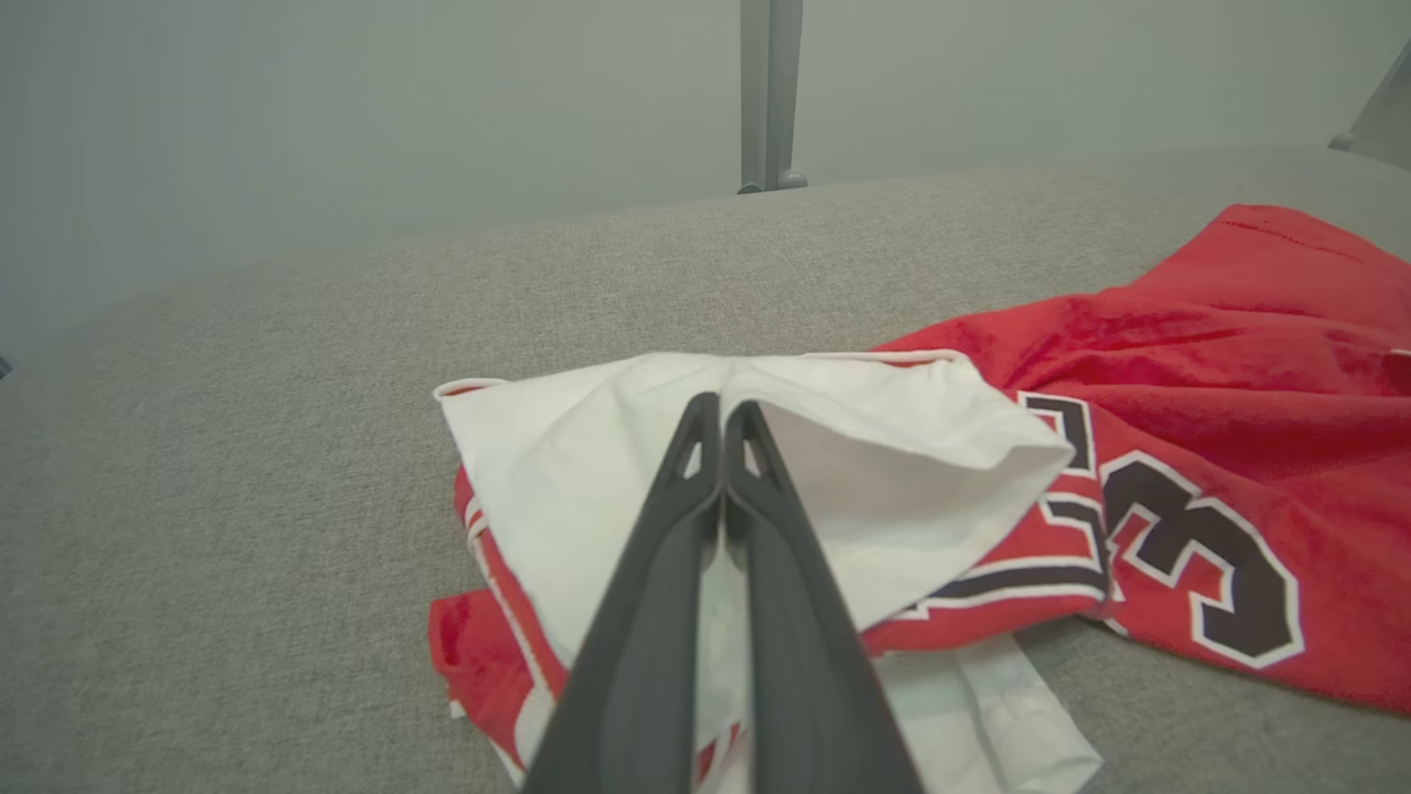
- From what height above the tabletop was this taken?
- 16.0cm
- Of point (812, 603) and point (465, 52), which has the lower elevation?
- Point (465, 52)
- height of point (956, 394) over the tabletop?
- 6.5cm
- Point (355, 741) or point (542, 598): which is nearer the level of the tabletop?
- Point (355, 741)
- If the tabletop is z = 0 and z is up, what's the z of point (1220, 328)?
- 4.2cm
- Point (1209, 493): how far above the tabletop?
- 2.5cm
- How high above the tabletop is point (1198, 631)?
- 0.0cm
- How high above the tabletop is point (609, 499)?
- 6.1cm
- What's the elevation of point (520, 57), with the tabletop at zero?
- 2.5cm
